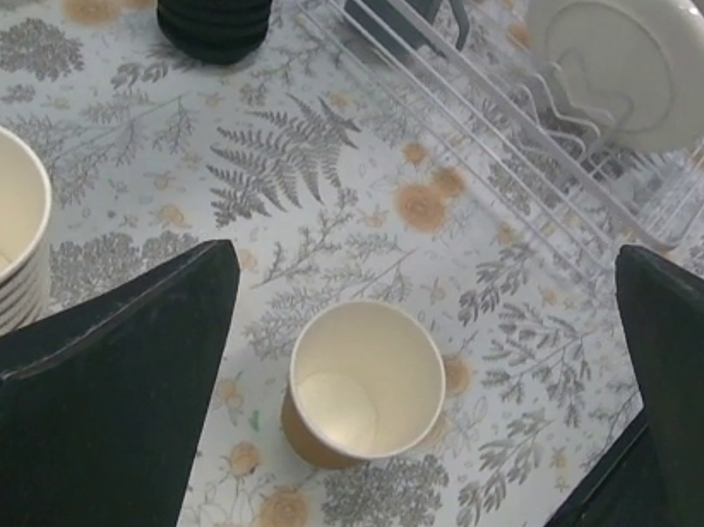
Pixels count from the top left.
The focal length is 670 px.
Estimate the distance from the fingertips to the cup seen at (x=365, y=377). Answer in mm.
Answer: About 314mm.
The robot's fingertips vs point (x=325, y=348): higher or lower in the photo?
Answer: Higher.
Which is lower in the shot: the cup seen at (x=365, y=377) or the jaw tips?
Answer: The cup seen at (x=365, y=377).
